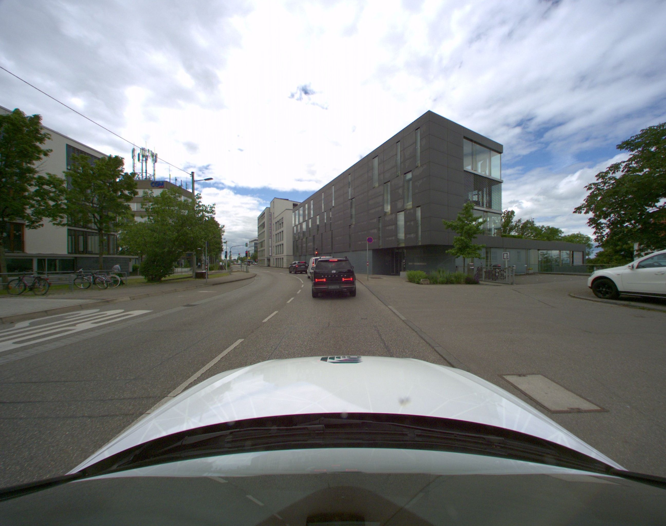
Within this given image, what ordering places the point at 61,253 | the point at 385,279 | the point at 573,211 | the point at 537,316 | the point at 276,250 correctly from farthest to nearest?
the point at 276,250 > the point at 61,253 > the point at 385,279 > the point at 573,211 > the point at 537,316

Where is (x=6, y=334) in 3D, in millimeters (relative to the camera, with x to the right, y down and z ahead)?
(-7623, 1657, 5731)

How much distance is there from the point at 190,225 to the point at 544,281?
86.2ft

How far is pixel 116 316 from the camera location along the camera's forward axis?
765cm

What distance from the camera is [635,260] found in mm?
8163

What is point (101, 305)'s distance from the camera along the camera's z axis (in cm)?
929

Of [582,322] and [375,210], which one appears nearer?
[582,322]

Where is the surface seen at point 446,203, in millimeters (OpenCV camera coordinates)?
(8890, -4680, 20440)

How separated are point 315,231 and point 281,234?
2615 centimetres

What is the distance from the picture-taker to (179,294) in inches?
505

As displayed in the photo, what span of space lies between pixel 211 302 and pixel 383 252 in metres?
20.5

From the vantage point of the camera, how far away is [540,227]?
240 feet

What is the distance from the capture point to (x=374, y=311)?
7587mm

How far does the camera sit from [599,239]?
457 inches

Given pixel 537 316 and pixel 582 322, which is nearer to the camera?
pixel 582 322

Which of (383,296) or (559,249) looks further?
(559,249)

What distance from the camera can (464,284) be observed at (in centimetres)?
1579

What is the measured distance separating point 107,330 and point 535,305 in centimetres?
1226

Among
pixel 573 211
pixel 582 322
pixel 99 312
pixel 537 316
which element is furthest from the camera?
pixel 573 211

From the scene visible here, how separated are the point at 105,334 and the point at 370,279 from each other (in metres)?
14.6

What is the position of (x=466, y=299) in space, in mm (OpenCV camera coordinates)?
(4754, 1379, 9161)

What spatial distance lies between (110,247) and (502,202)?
43.4 m

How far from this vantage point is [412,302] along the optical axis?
8.86 m
